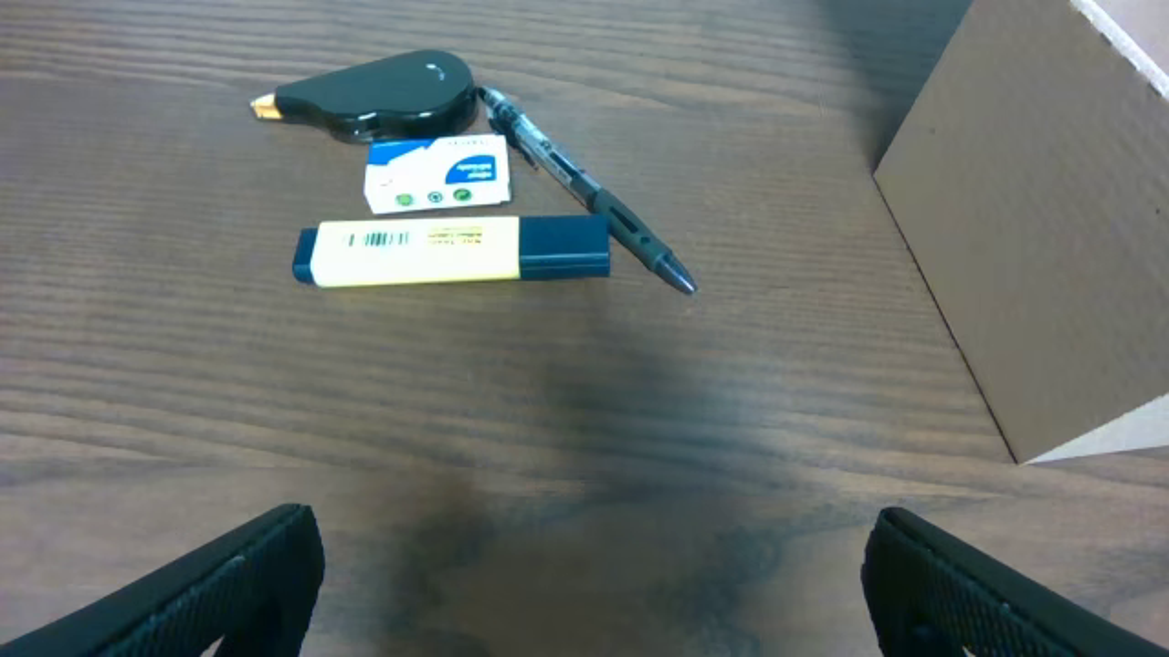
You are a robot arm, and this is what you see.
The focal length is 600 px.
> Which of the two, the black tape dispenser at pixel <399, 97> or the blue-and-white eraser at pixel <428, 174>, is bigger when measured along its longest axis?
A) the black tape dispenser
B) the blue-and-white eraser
A
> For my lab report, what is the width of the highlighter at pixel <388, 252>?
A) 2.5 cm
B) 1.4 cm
A
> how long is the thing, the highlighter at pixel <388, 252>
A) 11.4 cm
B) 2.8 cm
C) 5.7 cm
A
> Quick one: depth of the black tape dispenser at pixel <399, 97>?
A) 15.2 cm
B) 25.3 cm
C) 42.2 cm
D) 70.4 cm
B
